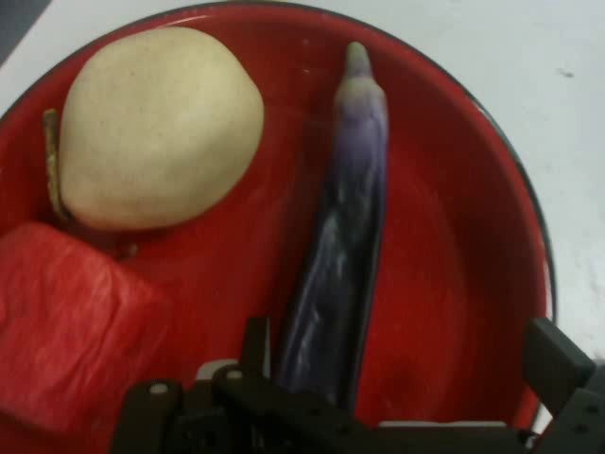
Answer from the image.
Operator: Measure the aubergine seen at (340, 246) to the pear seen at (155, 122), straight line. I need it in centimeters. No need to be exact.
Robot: 9 centimeters
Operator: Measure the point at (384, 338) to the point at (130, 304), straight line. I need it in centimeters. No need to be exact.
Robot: 11 centimeters
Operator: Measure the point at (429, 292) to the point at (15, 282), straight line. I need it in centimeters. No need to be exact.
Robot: 17 centimeters
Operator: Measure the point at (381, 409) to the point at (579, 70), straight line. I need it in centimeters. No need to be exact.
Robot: 19 centimeters
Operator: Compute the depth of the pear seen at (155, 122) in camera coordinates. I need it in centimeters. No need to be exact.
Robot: 21 centimeters
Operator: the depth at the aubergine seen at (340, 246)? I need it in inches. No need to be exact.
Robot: 9 inches
